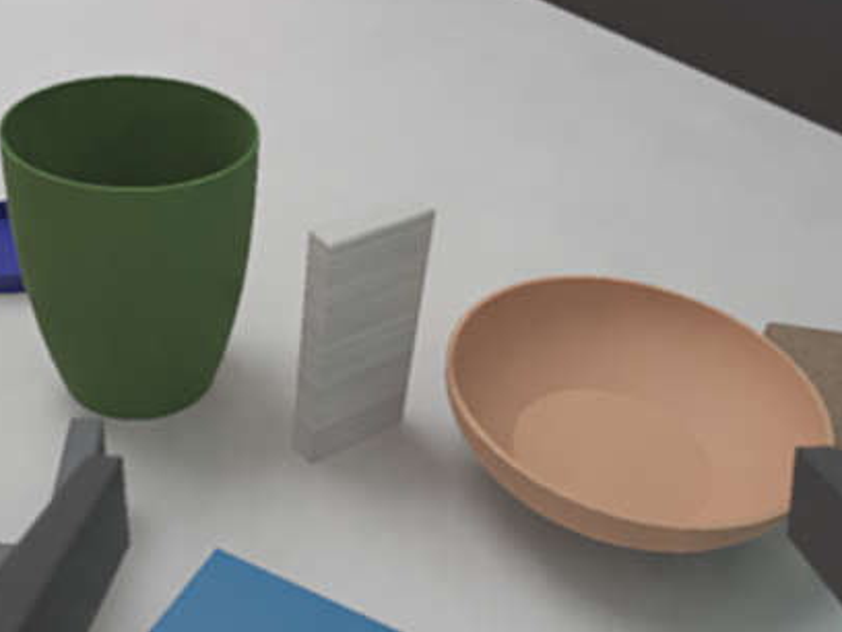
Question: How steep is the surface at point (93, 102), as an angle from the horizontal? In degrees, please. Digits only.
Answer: 90

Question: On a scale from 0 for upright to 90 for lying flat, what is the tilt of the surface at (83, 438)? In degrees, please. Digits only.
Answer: 90

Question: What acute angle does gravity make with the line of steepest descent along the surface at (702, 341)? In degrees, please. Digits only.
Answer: 29

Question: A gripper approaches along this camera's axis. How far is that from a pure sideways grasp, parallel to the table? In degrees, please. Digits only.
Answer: 36

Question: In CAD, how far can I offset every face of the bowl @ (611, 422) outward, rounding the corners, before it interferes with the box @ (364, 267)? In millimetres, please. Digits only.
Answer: 11

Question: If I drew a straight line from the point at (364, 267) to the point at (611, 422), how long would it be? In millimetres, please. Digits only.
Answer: 117

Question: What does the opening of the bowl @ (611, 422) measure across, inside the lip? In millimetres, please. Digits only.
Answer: 119

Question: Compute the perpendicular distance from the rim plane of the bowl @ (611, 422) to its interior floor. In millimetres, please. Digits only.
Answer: 32

